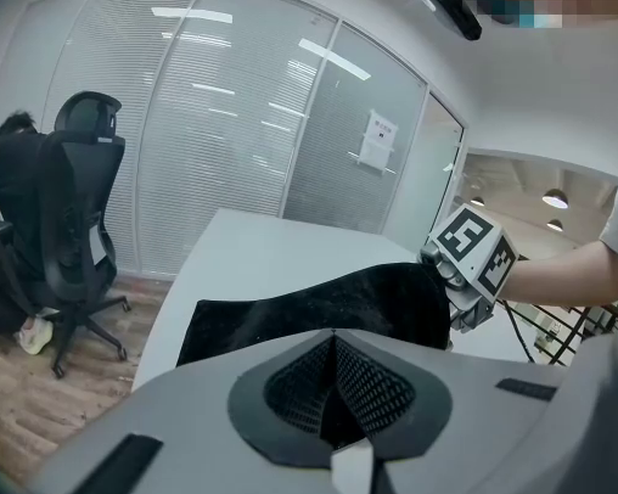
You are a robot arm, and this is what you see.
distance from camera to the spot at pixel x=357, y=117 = 1271 millimetres
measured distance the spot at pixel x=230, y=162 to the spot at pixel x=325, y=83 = 919 millimetres
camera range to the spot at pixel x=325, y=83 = 1093 millimetres
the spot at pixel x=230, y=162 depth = 1171 millimetres
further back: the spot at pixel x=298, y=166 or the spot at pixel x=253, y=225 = the spot at pixel x=298, y=166
